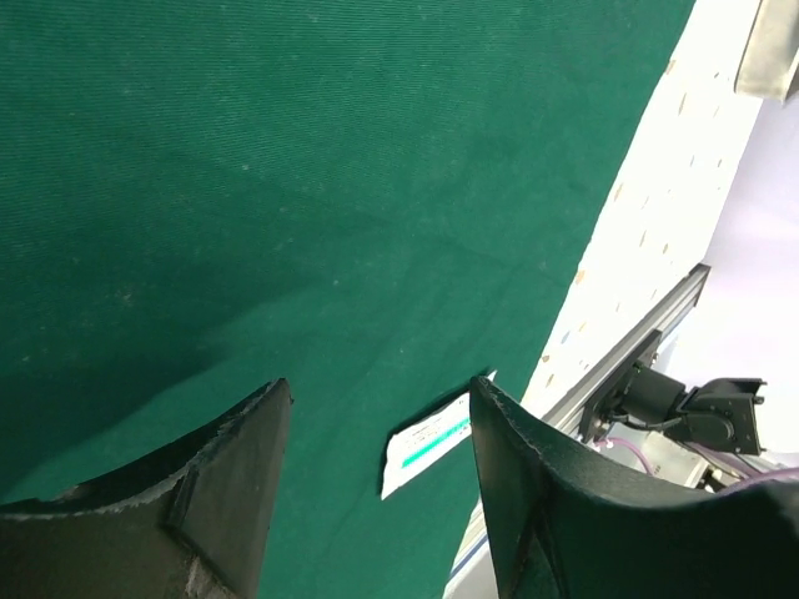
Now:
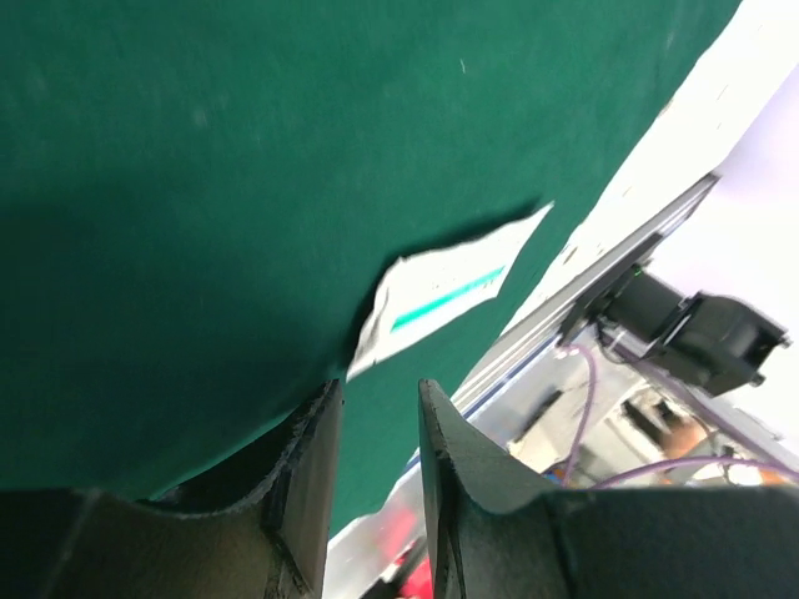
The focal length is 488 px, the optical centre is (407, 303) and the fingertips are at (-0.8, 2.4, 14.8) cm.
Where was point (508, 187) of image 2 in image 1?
[458, 374]
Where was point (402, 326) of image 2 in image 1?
[409, 464]
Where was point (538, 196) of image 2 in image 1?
[486, 367]
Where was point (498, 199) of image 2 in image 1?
[453, 381]
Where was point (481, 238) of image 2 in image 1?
[446, 406]
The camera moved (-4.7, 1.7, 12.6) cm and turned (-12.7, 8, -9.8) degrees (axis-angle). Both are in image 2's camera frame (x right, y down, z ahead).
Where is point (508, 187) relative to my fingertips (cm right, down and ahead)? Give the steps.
Match in image 1: (458, 374)
Lens distortion: small
Corrected for the turn = (458, 374) rotated by (12.7, -8, 9.8) degrees = (386, 267)
Parallax in x = 386 - 508 = -122 px
Pixels from centre = 386 - 407 = -21 px
Depth = (focal length · move right - pixels from centre · move ahead) / parallax = (488 · (-4.7) - (-21) · 12.6) / (-122) = (-2293.6 - (-264.6)) / (-122) = -2029 / (-122) = 16.6 cm
Right of the camera = (x - centre x) · depth / focal length = (508 - 407) · 16.6 / 488 = 3.4 cm
Down from the camera = (y - centre y) · depth / focal length = (187 - 303) · 16.6 / 488 = -3.9 cm
From the fingertips = (right, down, depth) - fingertips = (3.4, -3.9, 16.6) - (-0.8, 2.4, 14.8) = (4.2, -6.3, 1.8) cm
Between the fingers? no
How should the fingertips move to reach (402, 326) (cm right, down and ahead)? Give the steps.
Match in image 1: (409, 464)
Lens distortion: small
Corrected for the turn = (409, 464) rotated by (12.7, -8, 9.8) degrees = (324, 344)
Parallax in x = 324 - 402 = -78 px
Pixels from centre = 324 - 407 = -83 px
Depth = (focal length · move right - pixels from centre · move ahead) / parallax = (488 · (-4.7) - (-83) · 12.6) / (-78) = (-2293.6 - (-1045.8)) / (-78) = -1247.8 / (-78) = 16.0 cm
Right of the camera = (x - centre x) · depth / focal length = (402 - 407) · 16.0 / 488 = -0.2 cm
Down from the camera = (y - centre y) · depth / focal length = (326 - 303) · 16.0 / 488 = 0.8 cm
From the fingertips = (right, down, depth) - fingertips = (-0.2, 0.8, 16.0) - (-0.8, 2.4, 14.8) = (0.6, -1.6, 1.2) cm
Between the fingers? no
